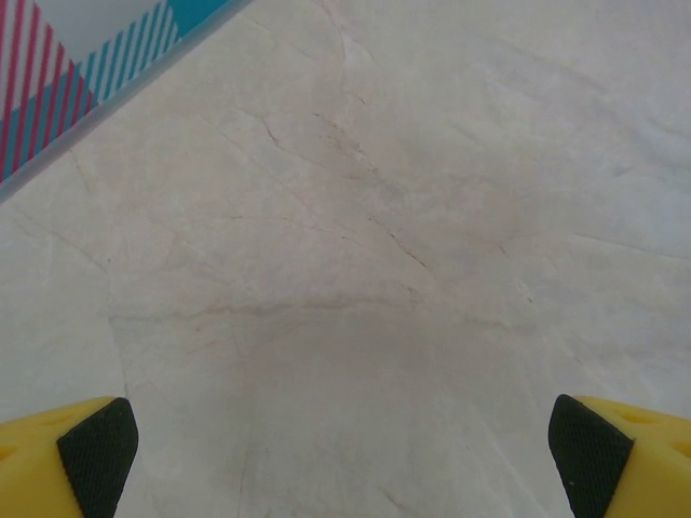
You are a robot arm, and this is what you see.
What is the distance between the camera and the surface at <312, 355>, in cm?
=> Somewhere near 18.4 cm.
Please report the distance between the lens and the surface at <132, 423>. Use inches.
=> It's 3.7 in away.
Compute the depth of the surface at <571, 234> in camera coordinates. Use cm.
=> Close to 21.3 cm.
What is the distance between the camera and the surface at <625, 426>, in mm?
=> Its depth is about 72 mm.
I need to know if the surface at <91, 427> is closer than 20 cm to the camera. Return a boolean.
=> true
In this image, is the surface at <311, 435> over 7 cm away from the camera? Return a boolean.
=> true
